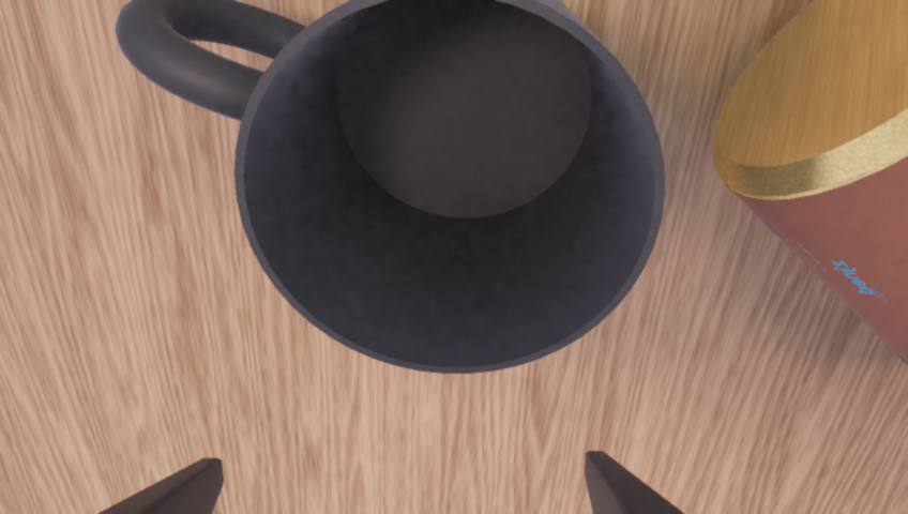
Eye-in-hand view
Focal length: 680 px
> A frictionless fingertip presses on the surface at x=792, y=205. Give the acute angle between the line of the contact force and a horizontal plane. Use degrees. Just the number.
39
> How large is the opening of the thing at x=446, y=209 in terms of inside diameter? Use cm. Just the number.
7.3
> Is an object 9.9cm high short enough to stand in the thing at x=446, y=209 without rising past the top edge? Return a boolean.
False
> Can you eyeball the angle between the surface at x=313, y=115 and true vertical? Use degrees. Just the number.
5
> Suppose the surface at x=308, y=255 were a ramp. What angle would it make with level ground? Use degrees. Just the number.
86
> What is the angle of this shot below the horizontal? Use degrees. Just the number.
59
